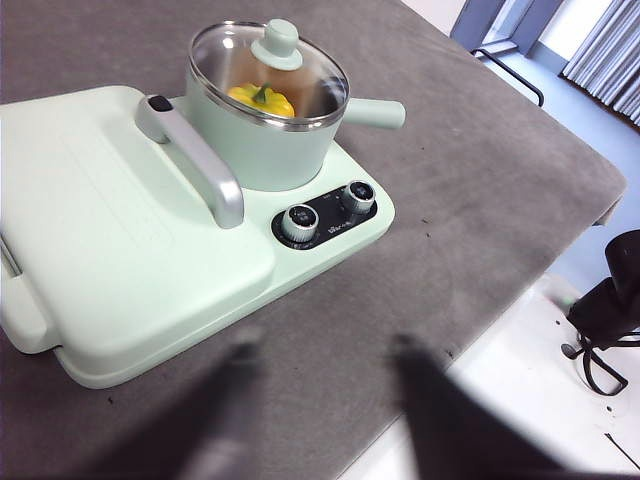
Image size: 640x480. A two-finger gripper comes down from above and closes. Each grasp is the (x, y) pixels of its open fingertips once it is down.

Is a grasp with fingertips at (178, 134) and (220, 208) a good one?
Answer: No

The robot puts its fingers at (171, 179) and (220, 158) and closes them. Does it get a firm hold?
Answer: Yes

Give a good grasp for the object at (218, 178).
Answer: [[153, 174], [224, 149]]

